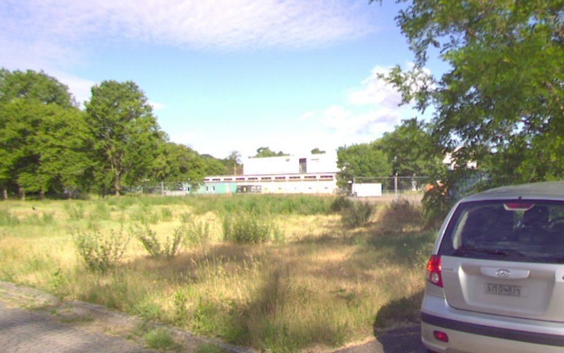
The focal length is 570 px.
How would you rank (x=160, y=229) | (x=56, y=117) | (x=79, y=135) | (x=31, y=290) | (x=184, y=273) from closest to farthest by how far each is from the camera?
1. (x=31, y=290)
2. (x=184, y=273)
3. (x=160, y=229)
4. (x=79, y=135)
5. (x=56, y=117)

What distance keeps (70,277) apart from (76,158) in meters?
52.0

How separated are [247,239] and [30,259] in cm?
450

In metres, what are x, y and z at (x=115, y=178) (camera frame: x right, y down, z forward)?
(-15.66, 0.19, 58.10)

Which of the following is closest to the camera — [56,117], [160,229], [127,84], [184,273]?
[184,273]

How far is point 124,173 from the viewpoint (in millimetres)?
60760

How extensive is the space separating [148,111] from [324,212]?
130 ft

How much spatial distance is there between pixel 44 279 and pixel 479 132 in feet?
24.1

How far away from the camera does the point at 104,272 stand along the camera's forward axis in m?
10.5

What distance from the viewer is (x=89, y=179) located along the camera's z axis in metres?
57.4

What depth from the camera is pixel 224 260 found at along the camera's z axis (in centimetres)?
1168

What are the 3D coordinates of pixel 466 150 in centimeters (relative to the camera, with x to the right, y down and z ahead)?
(289, -41, 866)

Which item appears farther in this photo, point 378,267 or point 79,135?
point 79,135

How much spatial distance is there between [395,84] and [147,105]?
168ft

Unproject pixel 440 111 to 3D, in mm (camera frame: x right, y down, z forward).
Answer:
(3110, -1242, 10880)

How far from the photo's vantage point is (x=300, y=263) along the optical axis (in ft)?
34.3

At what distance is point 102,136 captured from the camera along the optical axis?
58930mm

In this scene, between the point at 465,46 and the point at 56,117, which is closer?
the point at 465,46

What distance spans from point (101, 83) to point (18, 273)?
49.6 meters

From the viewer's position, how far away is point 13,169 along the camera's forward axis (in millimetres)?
68255

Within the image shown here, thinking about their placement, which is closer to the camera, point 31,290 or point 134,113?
point 31,290

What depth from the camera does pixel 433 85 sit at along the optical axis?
11053 millimetres

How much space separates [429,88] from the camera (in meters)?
10.9
